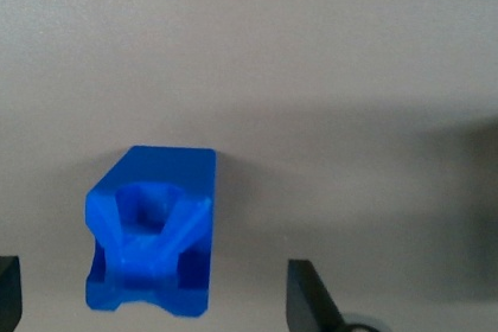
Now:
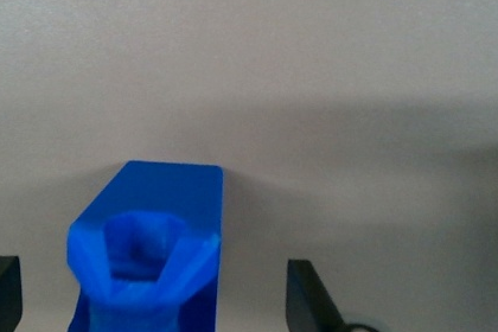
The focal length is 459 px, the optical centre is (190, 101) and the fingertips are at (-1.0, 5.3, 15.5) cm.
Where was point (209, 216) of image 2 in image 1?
[203, 185]
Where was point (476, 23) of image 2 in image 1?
[434, 20]
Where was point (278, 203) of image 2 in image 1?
[265, 181]
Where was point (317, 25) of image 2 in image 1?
[296, 24]
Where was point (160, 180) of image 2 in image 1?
[161, 160]
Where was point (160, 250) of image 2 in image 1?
[162, 215]
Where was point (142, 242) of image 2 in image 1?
[147, 208]
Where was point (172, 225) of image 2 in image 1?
[172, 192]
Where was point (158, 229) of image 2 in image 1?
[160, 197]
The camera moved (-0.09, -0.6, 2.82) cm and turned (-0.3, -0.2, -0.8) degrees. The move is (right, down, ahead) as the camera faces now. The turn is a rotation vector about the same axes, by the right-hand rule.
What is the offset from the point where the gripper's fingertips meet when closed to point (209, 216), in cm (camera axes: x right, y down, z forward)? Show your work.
Same point in image 1: (203, 185)
Lens distortion: small
Corrected for the turn = (203, 185) rotated by (0.3, 0.2, 0.8) degrees = (203, 183)
Shift in y = 183 - 216 = -33 px
Pixels from centre = 183 - 101 = 82 px
Depth = (focal length * move down - pixels from centre * move ahead) / shift = (459 * (-0.6) - 82 * 2.82) / (-33) = (-275.4 - 231.24) / (-33) = -506.64 / (-33) = 15.4 cm
Right of the camera = (x - centre x) * depth / focal length = (209 - 190) * 15.4 / 459 = 0.6 cm
Down from the camera = (y - centre y) * depth / focal length = (216 - 101) * 15.4 / 459 = 3.9 cm
From the fingertips = (right, down, depth) - fingertips = (0.6, 3.9, 15.4) - (-1.0, 5.3, 15.5) = (1.6, -1.4, -0.1) cm
Between the fingers? maybe
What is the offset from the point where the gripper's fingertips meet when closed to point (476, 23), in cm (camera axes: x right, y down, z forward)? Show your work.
Same point in image 1: (434, 20)
Lens distortion: small
Corrected for the turn = (434, 20) rotated by (0.3, 0.2, 0.8) degrees = (437, 21)
Shift in x = 437 - 476 = -39 px
Pixels from centre = 437 - 190 = 247 px
Depth = (focal length * move right - pixels from centre * move ahead) / shift = (459 * (-0.09) - 247 * 2.82) / (-39) = (-41.31 - 696.54) / (-39) = -737.85 / (-39) = 18.9 cm
Right of the camera: about 11.9 cm
Down from the camera: about -3.3 cm
From the fingertips = (right, down, depth) - fingertips = (11.9, -3.3, 18.9) - (-1.0, 5.3, 15.5) = (12.9, -8.6, 3.4) cm
Between the fingers? no
